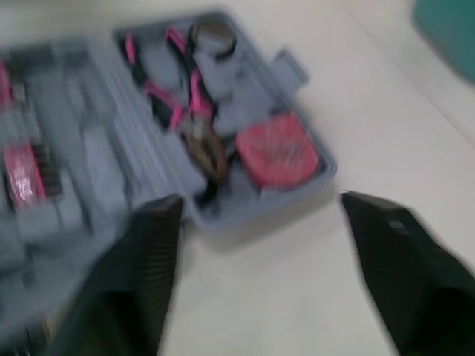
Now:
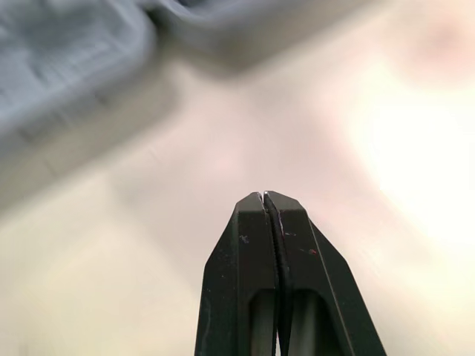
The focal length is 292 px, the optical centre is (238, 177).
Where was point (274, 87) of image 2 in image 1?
[324, 223]
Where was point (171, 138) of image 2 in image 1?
[267, 248]
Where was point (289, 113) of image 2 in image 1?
[332, 240]
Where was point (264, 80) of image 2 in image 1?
[319, 218]
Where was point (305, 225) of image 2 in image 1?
on the gripper
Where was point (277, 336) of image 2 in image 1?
on the gripper
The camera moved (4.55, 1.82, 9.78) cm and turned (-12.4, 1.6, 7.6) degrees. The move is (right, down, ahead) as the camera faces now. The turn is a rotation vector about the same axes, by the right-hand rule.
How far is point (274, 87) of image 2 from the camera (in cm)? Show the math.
In image 1: (324, 223)
Lens distortion: small
Corrected for the turn = (324, 223) rotated by (12.4, -1.6, -7.6) degrees = (316, 148)
Parallax in y = 148 - 87 = 61 px
Pixels from centre = 148 - 177 = -29 px
Depth = (focal length × move down - pixels from centre × move ahead) / parallax = (292 × 1.82 - (-29) × 9.78) / 61 = (531.44 - (-283.62)) / 61 = 815.06 / 61 = 13.4 cm
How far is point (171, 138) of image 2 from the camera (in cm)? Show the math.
In image 1: (267, 248)
Lens distortion: small
Corrected for the turn = (267, 248) rotated by (12.4, -1.6, -7.6) degrees = (263, 180)
Parallax in x = 263 - 171 = 92 px
Pixels from centre = 263 - 238 = 25 px
Depth = (focal length × move right - pixels from centre × move ahead) / parallax = (292 × 4.55 - 25 × 9.78) / 92 = (1328.6 - 244.5) / 92 = 1084.1 / 92 = 11.8 cm
